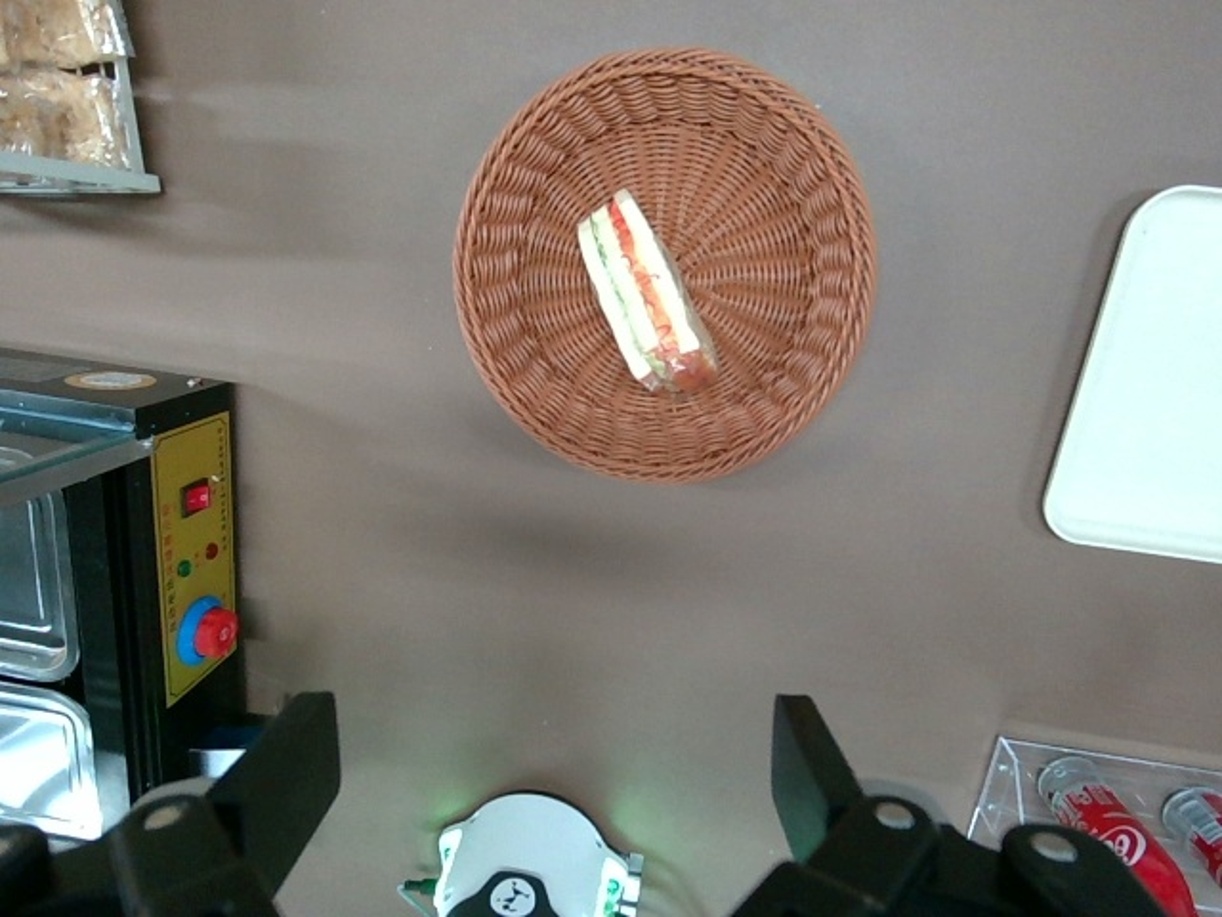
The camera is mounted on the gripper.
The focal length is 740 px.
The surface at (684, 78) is 49 mm above the work surface.
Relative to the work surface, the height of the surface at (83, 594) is 134 mm.
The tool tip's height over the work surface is 449 mm.
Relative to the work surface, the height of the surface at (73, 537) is 132 mm.
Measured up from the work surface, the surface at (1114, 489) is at 0 mm.
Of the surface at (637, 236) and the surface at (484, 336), the surface at (637, 236) is higher.
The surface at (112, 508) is 132 mm above the work surface.
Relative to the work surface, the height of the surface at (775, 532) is 0 mm.
